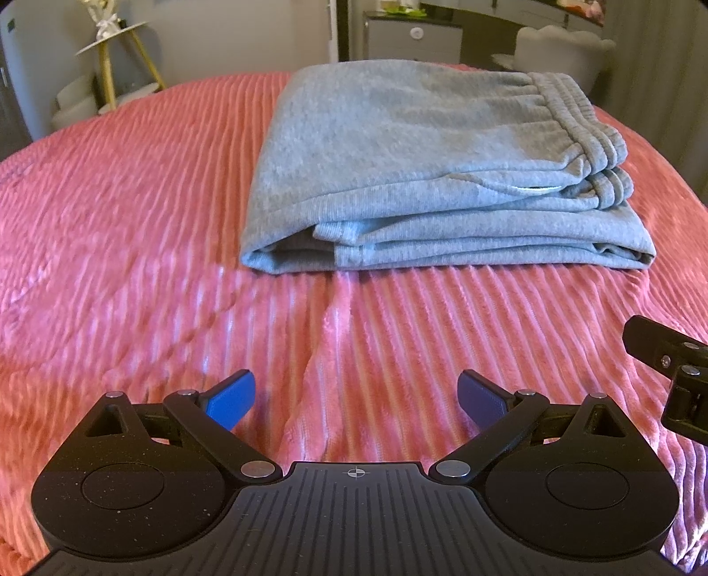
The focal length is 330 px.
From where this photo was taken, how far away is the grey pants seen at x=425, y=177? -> Maybe 0.202 metres.
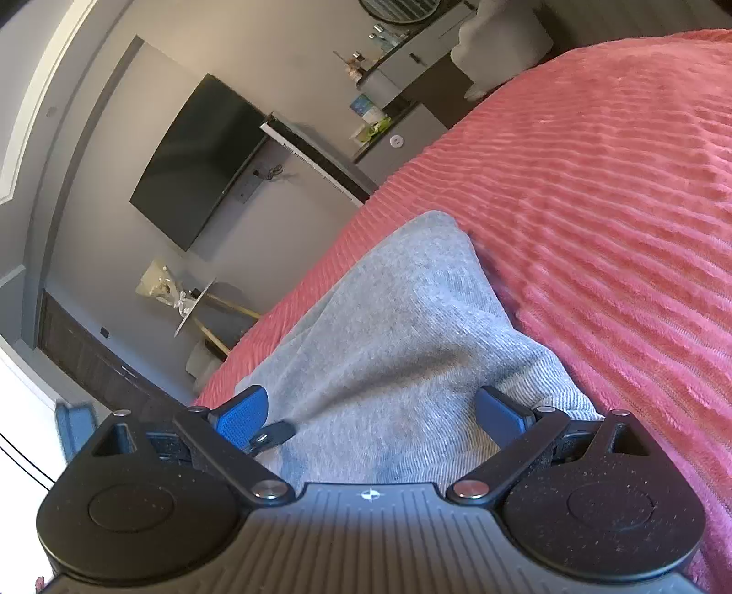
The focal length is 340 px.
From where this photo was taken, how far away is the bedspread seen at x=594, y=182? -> Maybe 0.196 metres.
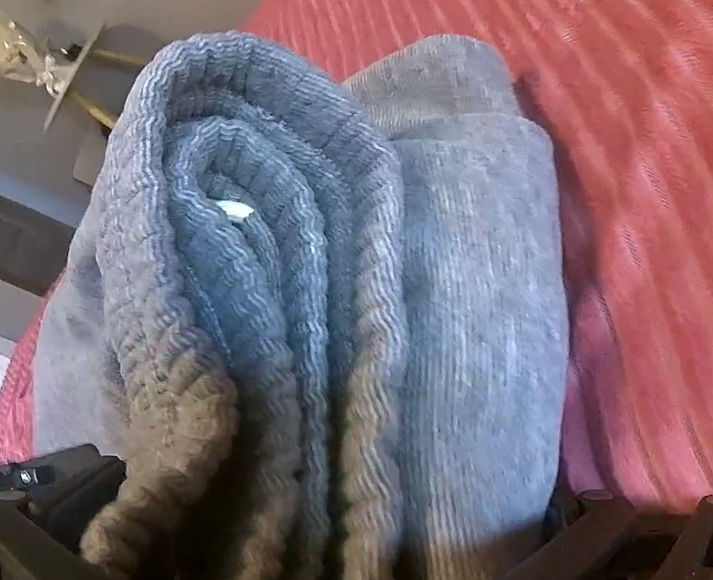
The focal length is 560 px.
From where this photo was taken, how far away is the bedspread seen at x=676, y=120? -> Maybe 0.114 metres.
